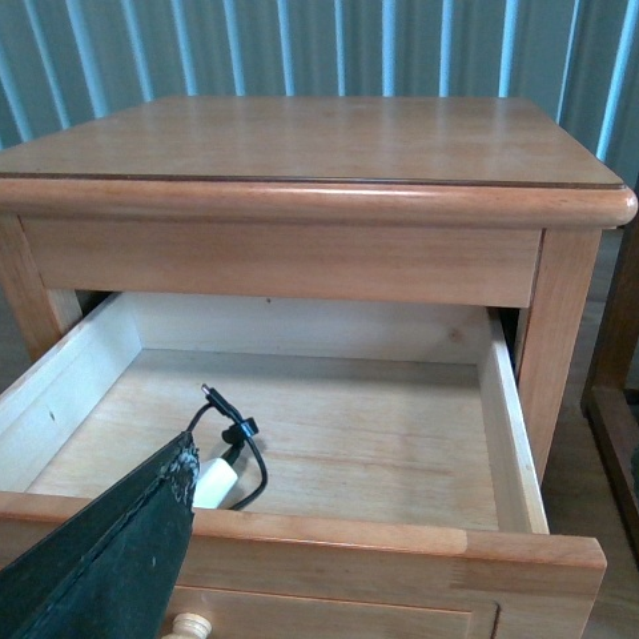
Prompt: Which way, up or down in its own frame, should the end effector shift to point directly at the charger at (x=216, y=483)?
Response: down

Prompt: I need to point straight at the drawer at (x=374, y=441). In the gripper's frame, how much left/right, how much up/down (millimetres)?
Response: right by 1 and down by 221

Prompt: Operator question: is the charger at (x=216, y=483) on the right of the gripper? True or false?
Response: False.

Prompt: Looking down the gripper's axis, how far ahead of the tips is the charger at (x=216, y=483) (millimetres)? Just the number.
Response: 189

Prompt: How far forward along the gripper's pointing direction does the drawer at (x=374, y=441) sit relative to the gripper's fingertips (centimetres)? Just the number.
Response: 24

